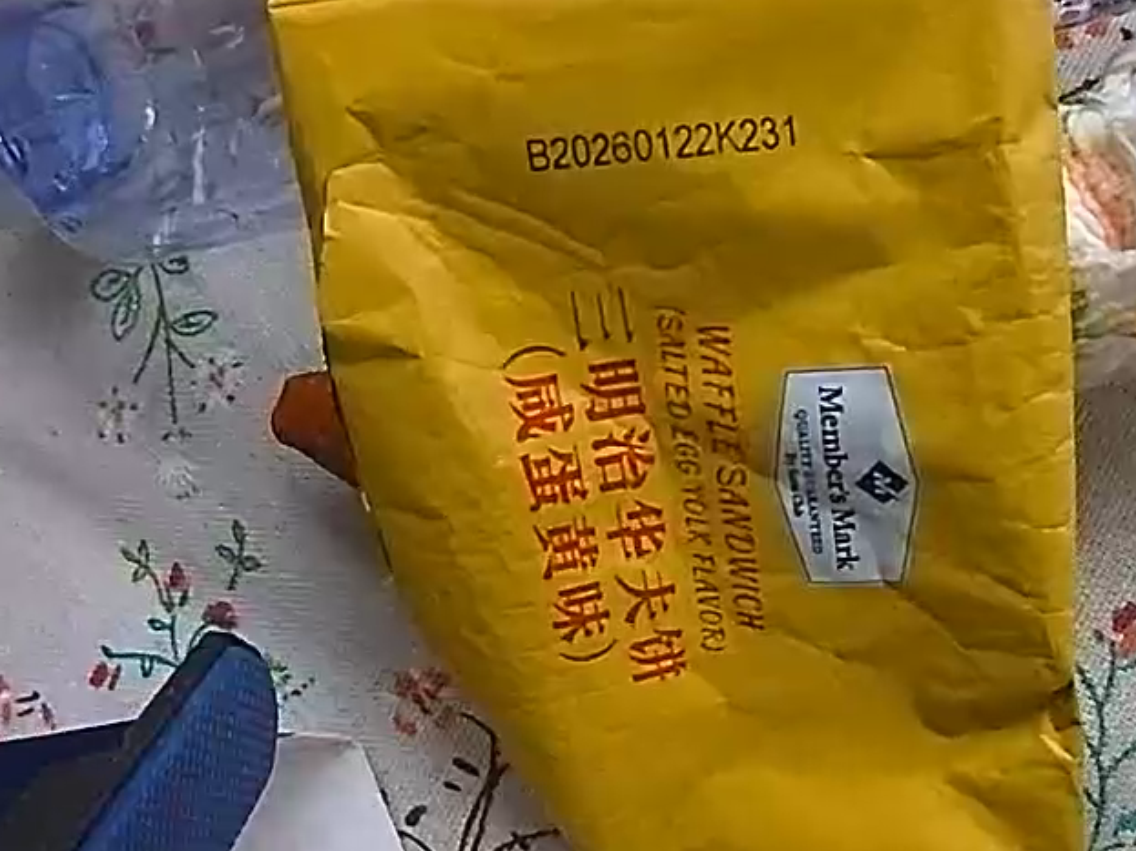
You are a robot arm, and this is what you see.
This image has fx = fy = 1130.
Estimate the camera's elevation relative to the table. ~138 mm
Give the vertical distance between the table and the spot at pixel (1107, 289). ~32 mm
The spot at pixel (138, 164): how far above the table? ~24 mm
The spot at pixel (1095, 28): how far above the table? ~24 mm
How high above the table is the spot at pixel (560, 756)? ~22 mm
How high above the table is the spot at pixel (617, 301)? ~38 mm
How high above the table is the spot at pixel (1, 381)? ~0 mm
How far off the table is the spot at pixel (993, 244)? ~37 mm
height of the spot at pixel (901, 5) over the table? ~46 mm
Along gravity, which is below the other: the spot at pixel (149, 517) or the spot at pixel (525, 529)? the spot at pixel (149, 517)
